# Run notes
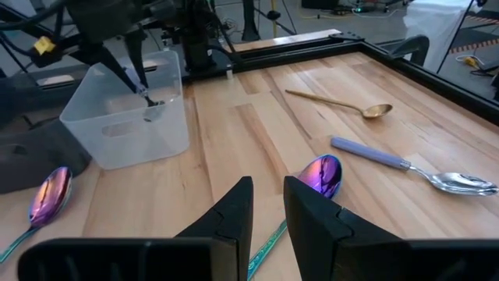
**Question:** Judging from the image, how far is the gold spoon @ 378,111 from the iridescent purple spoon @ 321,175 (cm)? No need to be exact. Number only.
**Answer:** 19

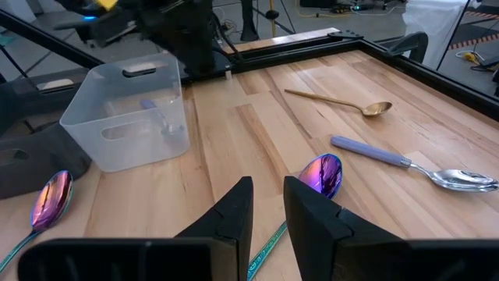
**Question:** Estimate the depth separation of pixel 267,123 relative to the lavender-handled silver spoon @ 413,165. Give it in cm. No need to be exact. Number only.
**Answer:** 10

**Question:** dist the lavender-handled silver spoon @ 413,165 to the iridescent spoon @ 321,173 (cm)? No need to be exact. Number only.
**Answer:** 12

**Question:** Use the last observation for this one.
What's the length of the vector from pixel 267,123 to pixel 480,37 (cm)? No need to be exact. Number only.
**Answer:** 370

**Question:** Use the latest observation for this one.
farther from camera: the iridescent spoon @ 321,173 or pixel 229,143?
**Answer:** pixel 229,143

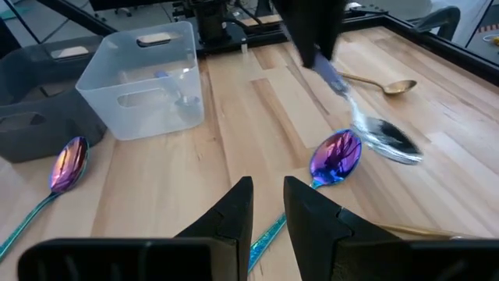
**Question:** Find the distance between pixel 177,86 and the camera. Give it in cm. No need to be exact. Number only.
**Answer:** 30

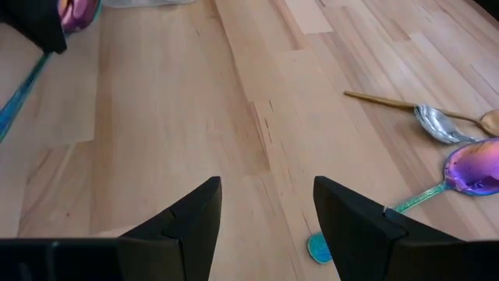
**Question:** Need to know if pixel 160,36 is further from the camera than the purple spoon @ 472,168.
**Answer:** yes

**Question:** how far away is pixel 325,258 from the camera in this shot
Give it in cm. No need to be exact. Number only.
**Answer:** 18

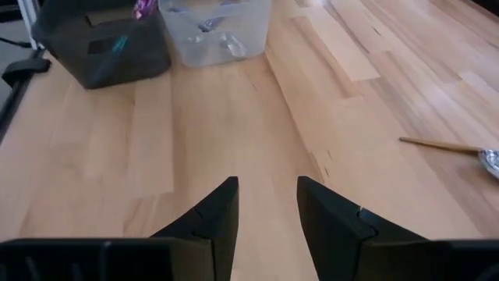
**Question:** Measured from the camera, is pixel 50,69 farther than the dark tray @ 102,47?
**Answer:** yes

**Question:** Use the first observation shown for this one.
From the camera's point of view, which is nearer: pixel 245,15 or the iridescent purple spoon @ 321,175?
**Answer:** iridescent purple spoon @ 321,175

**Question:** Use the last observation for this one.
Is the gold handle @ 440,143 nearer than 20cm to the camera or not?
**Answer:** no

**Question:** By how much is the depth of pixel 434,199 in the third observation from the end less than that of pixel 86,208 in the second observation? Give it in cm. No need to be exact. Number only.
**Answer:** 5

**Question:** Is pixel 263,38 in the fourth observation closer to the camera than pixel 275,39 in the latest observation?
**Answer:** yes

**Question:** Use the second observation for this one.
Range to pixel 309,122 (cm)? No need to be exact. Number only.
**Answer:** 38

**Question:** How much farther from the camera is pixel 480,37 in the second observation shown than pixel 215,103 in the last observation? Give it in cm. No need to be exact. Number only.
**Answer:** 249

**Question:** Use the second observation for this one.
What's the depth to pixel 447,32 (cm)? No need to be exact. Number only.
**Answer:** 171

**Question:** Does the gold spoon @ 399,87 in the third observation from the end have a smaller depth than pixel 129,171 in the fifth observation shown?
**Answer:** no

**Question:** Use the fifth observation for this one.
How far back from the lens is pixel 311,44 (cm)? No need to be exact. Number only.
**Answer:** 38

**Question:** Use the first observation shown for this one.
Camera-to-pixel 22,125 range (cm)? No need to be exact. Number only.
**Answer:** 42

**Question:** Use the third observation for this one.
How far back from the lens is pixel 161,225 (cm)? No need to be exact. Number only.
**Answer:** 24

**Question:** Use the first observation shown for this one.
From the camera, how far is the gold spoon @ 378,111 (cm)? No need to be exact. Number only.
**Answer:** 38

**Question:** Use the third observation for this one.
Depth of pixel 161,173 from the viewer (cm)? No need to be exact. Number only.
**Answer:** 29

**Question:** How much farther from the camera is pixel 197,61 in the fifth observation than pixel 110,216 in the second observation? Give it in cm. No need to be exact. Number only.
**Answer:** 7

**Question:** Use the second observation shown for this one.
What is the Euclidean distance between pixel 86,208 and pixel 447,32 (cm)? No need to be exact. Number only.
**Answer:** 226

